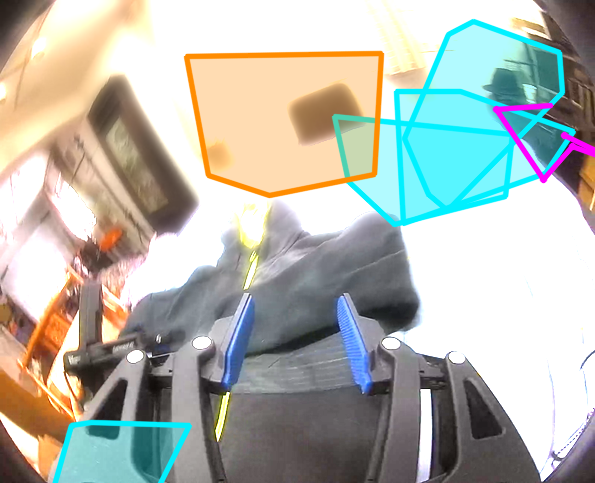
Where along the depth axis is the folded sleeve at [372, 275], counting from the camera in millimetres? 205mm
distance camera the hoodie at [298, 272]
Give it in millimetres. 270mm
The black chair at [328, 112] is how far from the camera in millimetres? 1156mm
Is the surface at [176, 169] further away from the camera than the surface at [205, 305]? yep
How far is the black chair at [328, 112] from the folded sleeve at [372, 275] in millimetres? 1240mm
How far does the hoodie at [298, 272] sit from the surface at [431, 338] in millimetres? 166mm
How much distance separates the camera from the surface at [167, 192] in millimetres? 1564mm
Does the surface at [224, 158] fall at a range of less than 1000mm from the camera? nope
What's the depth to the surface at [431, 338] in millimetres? 169mm
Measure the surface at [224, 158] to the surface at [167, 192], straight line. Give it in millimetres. 537mm
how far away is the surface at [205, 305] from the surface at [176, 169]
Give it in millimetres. 1639mm
